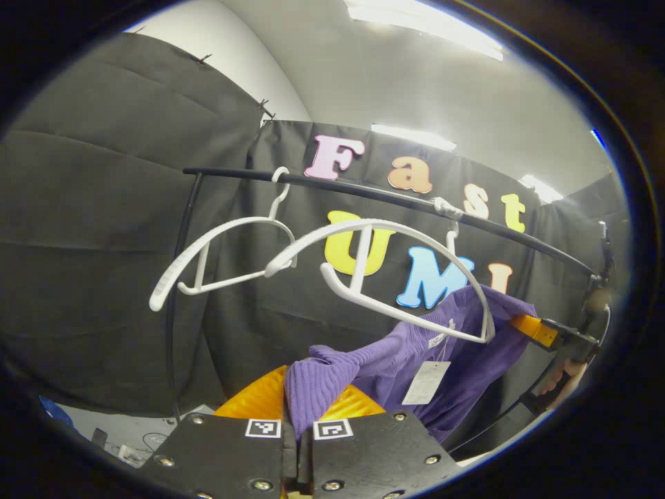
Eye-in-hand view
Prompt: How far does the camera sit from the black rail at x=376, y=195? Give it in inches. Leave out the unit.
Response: 11.7

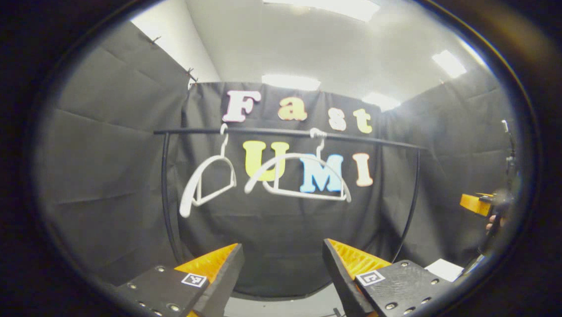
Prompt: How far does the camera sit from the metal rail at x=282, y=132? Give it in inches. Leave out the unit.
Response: 17.8

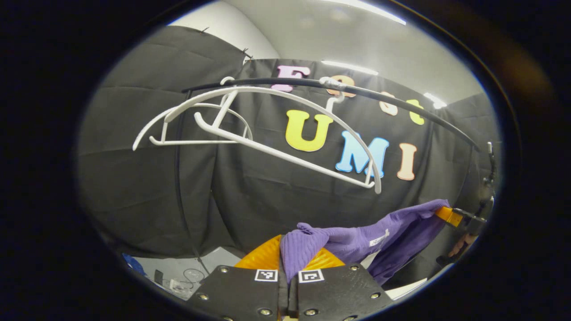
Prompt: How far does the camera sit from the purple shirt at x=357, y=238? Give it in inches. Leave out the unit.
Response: 6.7

